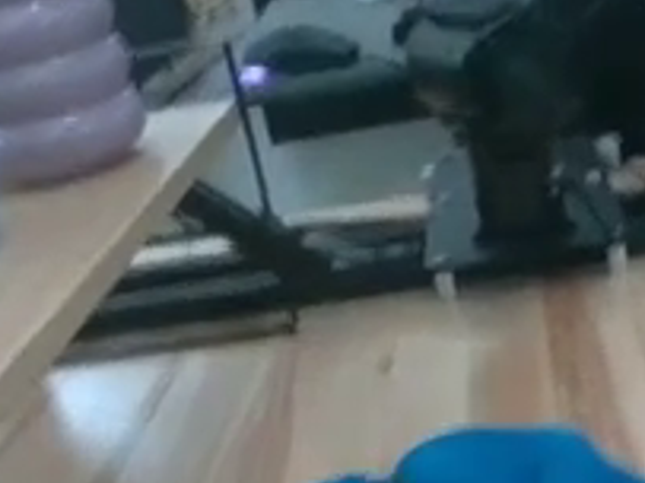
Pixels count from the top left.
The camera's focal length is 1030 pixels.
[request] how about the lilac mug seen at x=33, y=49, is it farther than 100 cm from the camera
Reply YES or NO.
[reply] NO
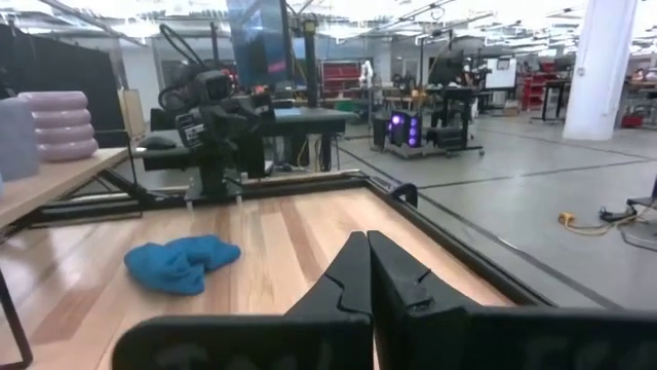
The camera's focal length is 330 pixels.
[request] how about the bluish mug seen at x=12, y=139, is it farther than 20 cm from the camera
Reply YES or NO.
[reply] YES
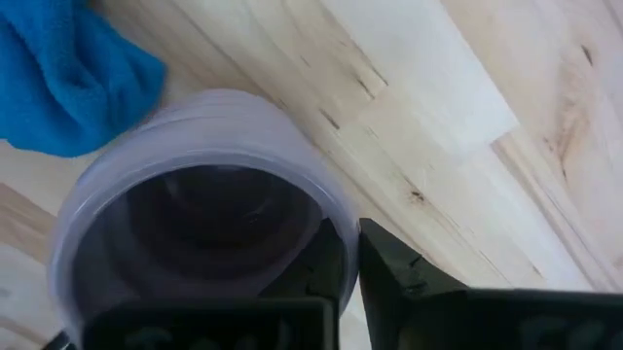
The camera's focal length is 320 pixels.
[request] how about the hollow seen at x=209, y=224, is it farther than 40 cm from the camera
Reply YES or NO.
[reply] NO
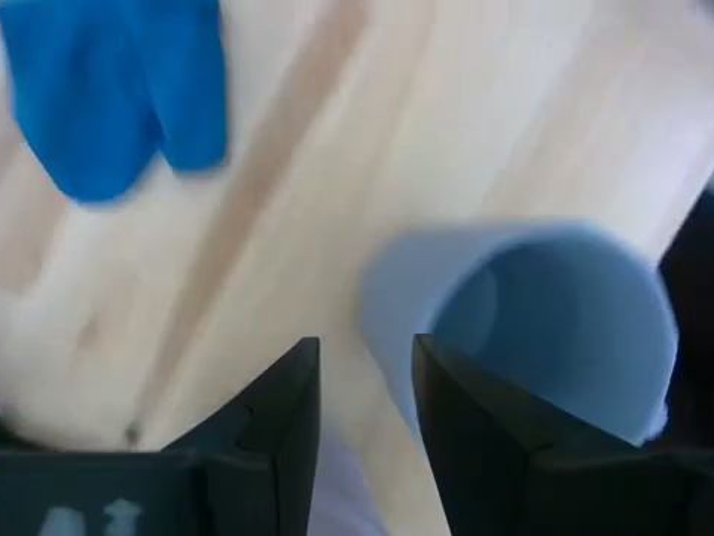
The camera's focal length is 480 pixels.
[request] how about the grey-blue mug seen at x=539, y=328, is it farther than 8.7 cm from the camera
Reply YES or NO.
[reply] YES
